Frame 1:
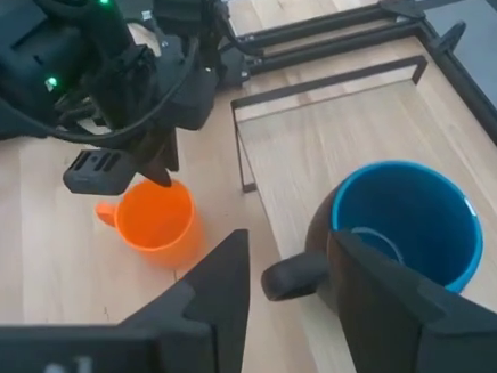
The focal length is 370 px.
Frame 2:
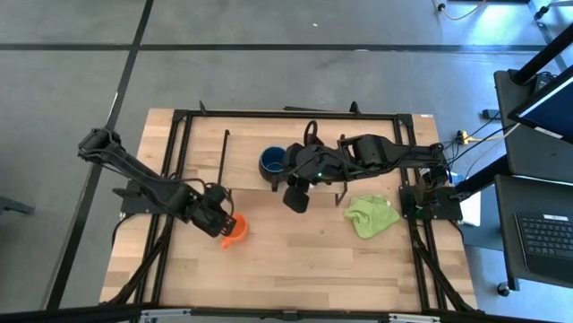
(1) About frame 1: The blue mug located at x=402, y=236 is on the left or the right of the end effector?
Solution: right
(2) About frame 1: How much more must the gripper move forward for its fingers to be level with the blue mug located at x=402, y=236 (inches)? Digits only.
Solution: 5.8
